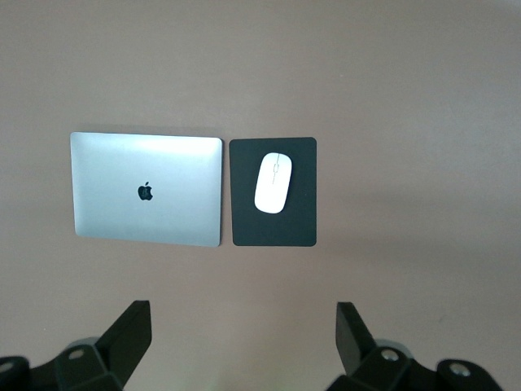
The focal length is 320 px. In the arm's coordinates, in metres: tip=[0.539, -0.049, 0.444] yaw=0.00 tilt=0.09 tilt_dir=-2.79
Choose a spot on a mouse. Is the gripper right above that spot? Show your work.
Mouse: at (273, 183)
Going straight down, the gripper lands at: (277, 204)
Offset right in the image ~ -0.008 m
Offset up in the image ~ 0.039 m
Image right, in the arm's axes = (cos(yaw), sin(yaw)) = (cos(0.00), sin(0.00)) = (1.000, 0.000)
Image up, in the arm's axes = (-sin(yaw), cos(yaw)) = (0.000, 1.000)
Move = offset right * image right + offset up * image up = -0.008 * (1.000, 0.000) + 0.039 * (0.000, 1.000) = (-0.008, 0.039) m
Target = tip + move = (0.539, -0.049) + (-0.008, 0.039) = (0.531, -0.010) m
Distance to move = sqrt((-0.008)**2 + 0.039**2) = 0.040 m
Lined up (within 0.02 m)? 0.040 >= 0.02, so no
